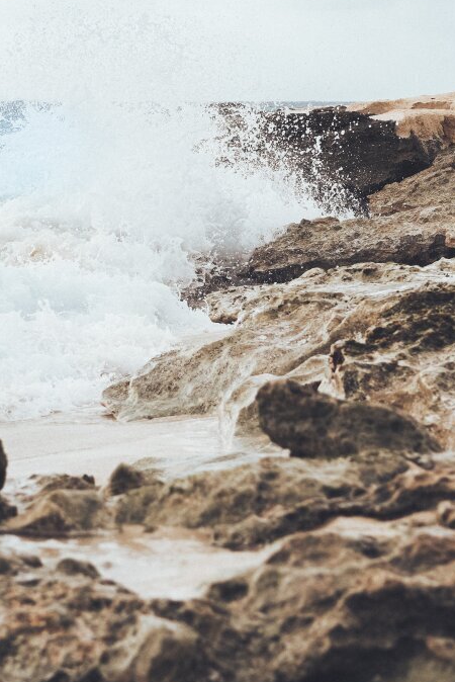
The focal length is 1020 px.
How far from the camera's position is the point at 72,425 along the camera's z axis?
5.30 metres

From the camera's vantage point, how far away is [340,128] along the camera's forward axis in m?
13.2

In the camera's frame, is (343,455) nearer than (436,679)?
No

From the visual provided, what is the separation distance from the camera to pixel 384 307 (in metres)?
4.21

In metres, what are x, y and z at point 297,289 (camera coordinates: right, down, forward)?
(0.39, -0.29, 5.72)

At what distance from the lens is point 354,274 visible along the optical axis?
6.18m

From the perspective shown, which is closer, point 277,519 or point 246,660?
point 246,660

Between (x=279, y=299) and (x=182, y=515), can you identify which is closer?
(x=182, y=515)

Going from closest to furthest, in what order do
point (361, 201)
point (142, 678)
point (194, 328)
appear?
1. point (142, 678)
2. point (194, 328)
3. point (361, 201)

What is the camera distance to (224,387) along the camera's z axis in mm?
5103

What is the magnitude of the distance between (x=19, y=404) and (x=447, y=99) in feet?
37.6

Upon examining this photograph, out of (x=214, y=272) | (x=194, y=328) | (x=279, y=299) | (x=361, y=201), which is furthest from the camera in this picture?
(x=361, y=201)

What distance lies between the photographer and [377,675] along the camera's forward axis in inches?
83.1

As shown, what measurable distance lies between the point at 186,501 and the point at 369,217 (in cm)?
822

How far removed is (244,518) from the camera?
2639 mm

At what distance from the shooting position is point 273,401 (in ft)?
9.79

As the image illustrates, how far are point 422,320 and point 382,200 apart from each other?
25.9 ft

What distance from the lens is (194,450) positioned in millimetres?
4142

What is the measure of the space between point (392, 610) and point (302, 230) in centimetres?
760

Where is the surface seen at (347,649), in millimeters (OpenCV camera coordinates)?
(240, 618, 2106)

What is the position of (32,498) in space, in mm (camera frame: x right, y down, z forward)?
(-575, 462, 3012)

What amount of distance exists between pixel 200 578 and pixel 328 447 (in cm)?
74

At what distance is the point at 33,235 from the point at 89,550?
9095 millimetres
